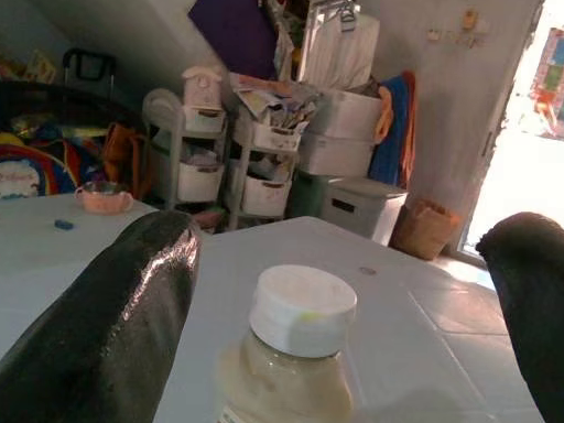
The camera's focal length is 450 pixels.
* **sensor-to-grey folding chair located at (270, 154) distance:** Not in this picture
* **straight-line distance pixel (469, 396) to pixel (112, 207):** 104.5 cm
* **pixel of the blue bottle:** Can't see any blue bottle
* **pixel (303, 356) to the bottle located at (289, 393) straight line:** 1.6 cm
